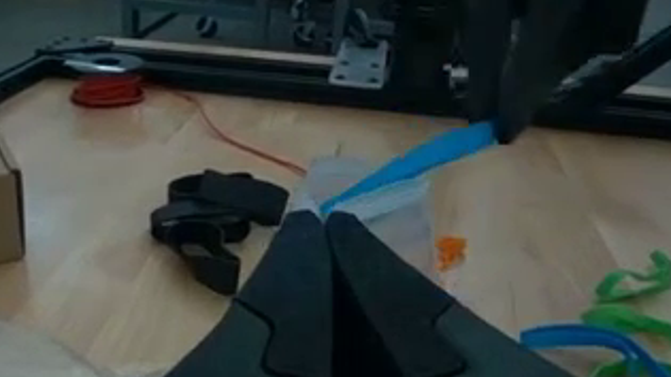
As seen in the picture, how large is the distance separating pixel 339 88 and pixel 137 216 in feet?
0.898

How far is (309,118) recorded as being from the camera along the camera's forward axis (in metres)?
0.600

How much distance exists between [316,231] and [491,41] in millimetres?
132

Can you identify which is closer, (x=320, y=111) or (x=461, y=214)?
(x=461, y=214)

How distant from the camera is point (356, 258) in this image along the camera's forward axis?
0.089m

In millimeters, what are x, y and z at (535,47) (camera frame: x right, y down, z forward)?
(58, -42, 207)

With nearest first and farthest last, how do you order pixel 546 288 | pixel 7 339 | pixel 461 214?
pixel 7 339
pixel 546 288
pixel 461 214

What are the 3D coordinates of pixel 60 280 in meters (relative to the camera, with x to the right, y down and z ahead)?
(-0.141, 0.047, 0.347)

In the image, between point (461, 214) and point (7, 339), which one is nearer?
point (7, 339)

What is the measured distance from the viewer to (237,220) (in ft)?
1.282

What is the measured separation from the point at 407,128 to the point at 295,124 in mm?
97

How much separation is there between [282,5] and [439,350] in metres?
3.447

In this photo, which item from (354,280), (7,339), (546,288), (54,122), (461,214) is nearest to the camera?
(354,280)

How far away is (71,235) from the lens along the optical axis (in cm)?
38.7

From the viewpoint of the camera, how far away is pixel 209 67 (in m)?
0.671

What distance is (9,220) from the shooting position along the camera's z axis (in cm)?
34.5

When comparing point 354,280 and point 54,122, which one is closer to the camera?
point 354,280

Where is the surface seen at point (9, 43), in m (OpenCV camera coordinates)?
(-1.621, -0.716, 3.237)

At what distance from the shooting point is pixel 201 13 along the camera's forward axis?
331.1cm

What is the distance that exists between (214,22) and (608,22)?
11.461 ft

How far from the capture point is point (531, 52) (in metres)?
0.206

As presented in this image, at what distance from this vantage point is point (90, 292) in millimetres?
340

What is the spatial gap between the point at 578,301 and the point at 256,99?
14.08 inches
